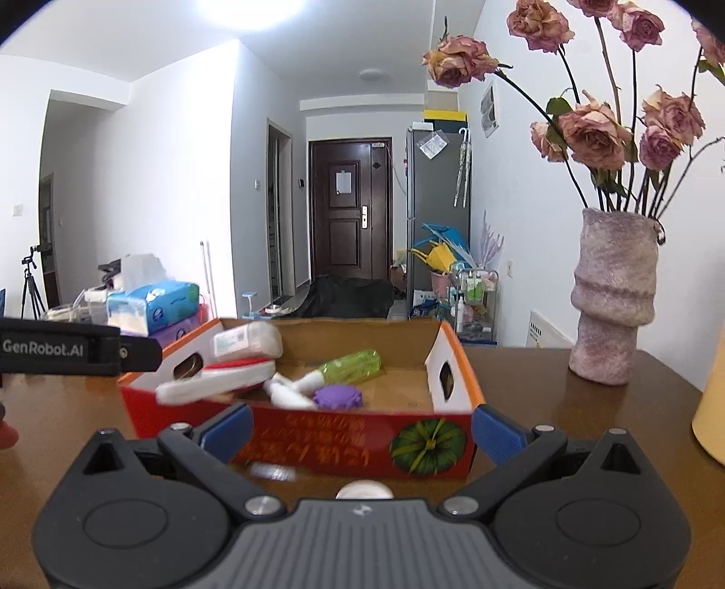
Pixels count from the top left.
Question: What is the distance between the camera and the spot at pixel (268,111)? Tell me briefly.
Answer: It's about 2.94 metres away.

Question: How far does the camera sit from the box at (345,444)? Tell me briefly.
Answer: 0.25 metres, roughly.

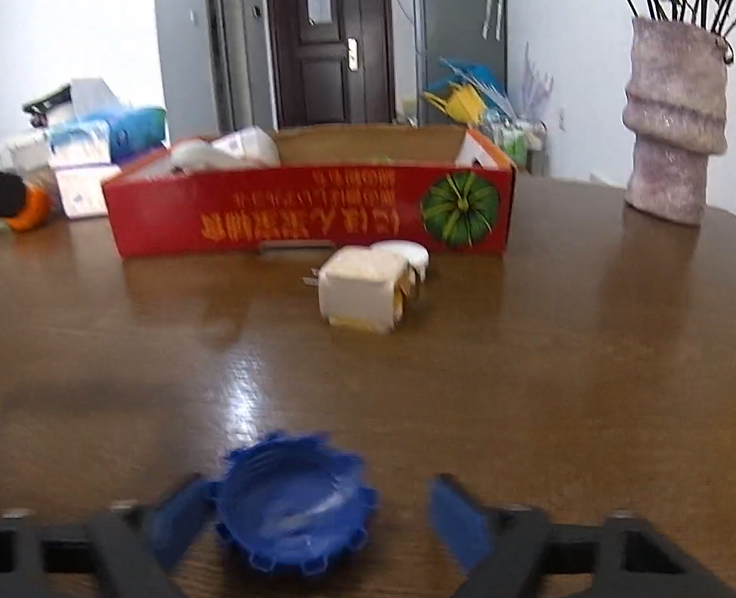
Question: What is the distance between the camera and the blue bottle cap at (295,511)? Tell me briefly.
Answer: It's about 0.12 metres away.

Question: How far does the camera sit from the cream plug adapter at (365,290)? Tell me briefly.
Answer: 0.26 metres, roughly.

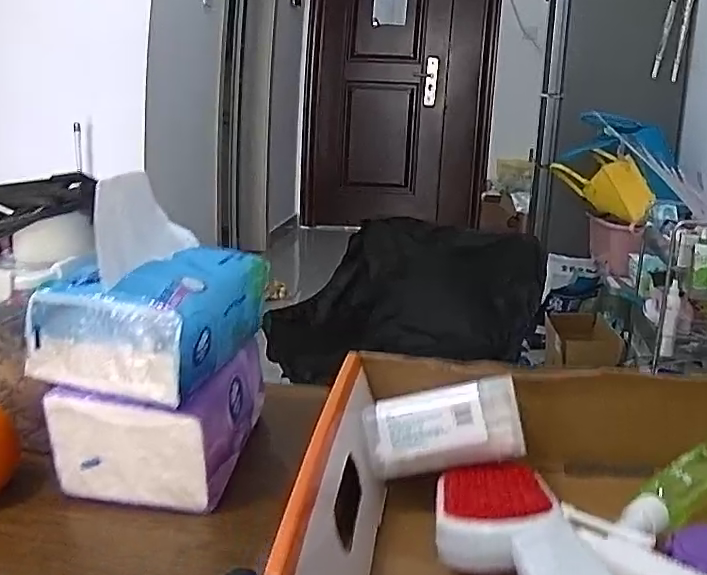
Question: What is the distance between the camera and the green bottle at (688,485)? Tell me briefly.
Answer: It's about 0.36 metres away.

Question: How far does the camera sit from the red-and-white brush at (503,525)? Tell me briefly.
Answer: 0.28 metres, roughly.

